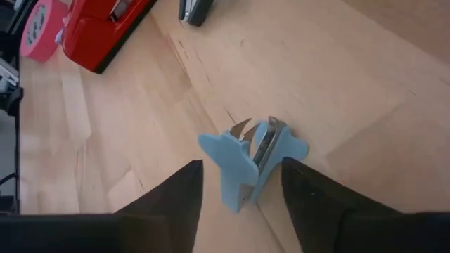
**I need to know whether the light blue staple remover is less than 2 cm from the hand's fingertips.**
Yep

